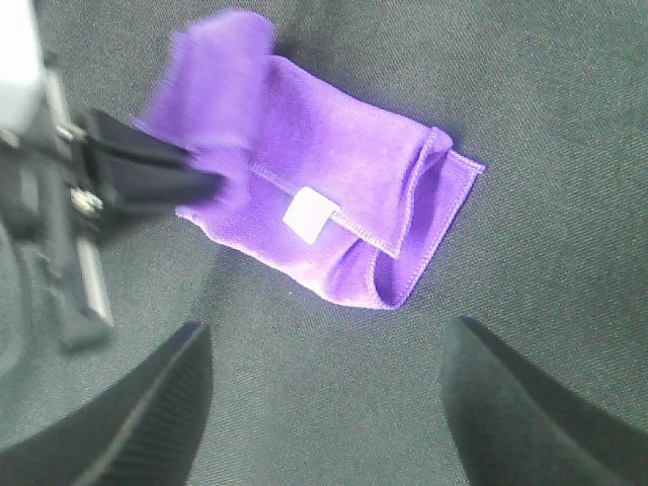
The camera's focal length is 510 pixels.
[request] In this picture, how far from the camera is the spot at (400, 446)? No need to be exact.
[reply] 30 centimeters
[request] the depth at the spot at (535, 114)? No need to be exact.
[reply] 29 centimeters
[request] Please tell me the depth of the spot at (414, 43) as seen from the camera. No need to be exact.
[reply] 31 centimeters
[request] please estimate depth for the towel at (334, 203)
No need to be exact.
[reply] 29 centimeters
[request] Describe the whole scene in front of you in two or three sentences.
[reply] A purple cloth with stitched edges and a small white tag lies folded on a dark grey fabric-like surface. A blurry black, white and grey gripper reaches in from the left, over part of the cloth. Two dark, out-of-focus fingers are visible at the bottom edge.
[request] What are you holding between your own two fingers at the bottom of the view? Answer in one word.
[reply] Nothing
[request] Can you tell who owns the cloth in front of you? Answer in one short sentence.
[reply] No, I can't tell who owns it from the photo.
